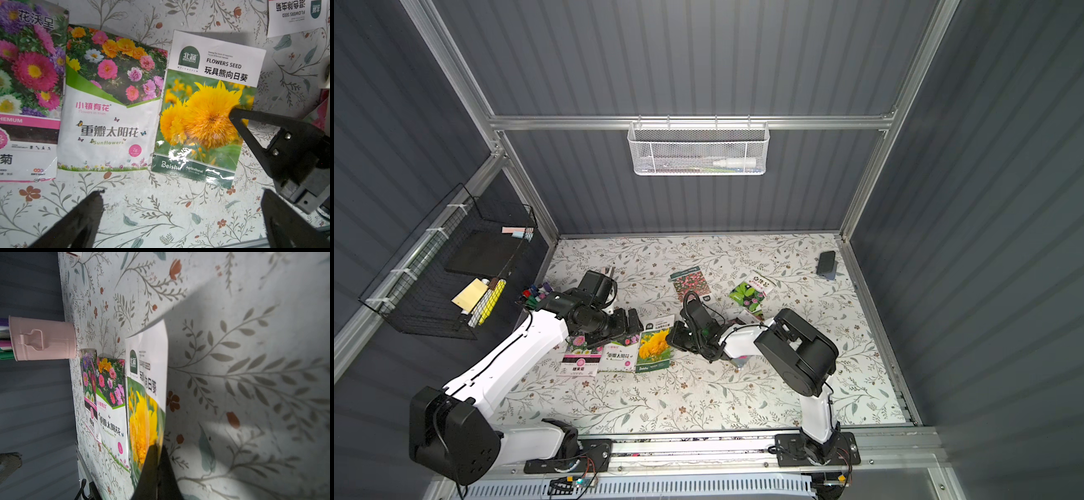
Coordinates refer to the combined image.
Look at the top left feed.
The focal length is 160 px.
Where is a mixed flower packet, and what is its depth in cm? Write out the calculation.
Pixel: (111, 103)
Endpoints: (106, 170), (117, 39)
Apparent size = sqrt((117 - 106)**2 + (170 - 39)**2) = 131 px
Physical size ~ 14.8 cm
Distance from the camera = focal length * physical size / apparent size = 160 * 14.8 / 131 = 18.1 cm
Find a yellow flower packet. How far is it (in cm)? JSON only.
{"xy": [205, 114], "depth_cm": 20.4}
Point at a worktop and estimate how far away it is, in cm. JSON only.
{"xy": [197, 2], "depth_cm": 18.9}
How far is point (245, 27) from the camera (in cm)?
21.5
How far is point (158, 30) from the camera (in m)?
0.183
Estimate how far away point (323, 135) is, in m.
0.156
